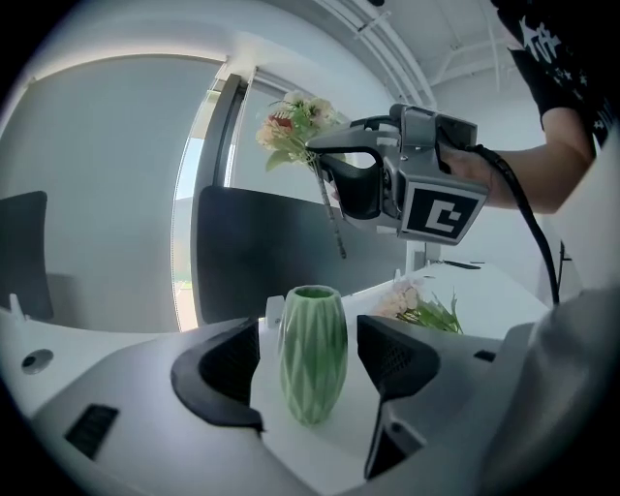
> Estimate how far from the lens pixel <346, 185> is. Reply in plain English.
That's 6.1in.
> Estimate how far from the lens pixel <270, 370> is. Reply in plain English.
That's 5.8in.
> Estimate how far from the lens pixel <402, 294> is. Reply in plain English.
That's 8.2in.
> Estimate how far from the lens pixel <228, 325> is. Reply in plain English.
That's 3.4in.
> Estimate how far from the lens pixel <239, 124> is. Reply in plain English.
That's 17.1in.
> Estimate how far from the lens pixel <289, 361> is. Reply in plain English.
That's 3.2in.
> In this picture, how far from the camera is pixel <394, 282>? Reply in plain English.
22.2in or so.
> Please compute the straight-line distance between pixel <239, 124> and pixel <228, 325>. Reply in plain English.
About 26.0in apart.
